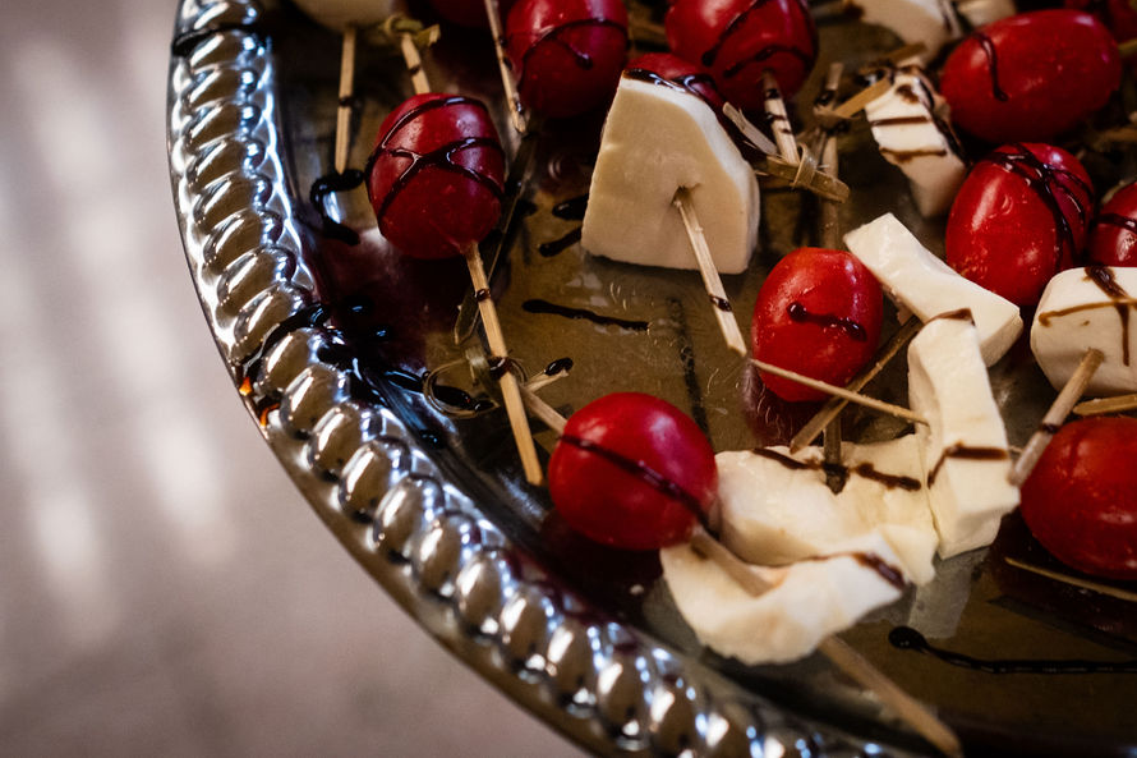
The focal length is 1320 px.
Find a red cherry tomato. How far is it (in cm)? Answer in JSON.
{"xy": [1127, 497], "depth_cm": 18.5}
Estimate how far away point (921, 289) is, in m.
0.203
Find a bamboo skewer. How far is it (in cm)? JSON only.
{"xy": [487, 311], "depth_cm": 20.0}
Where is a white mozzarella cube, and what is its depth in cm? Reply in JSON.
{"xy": [782, 605], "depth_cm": 17.1}
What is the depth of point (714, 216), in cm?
21.1
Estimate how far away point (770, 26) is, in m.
0.224
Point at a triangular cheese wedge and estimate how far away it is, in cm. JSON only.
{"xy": [657, 170], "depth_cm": 20.4}
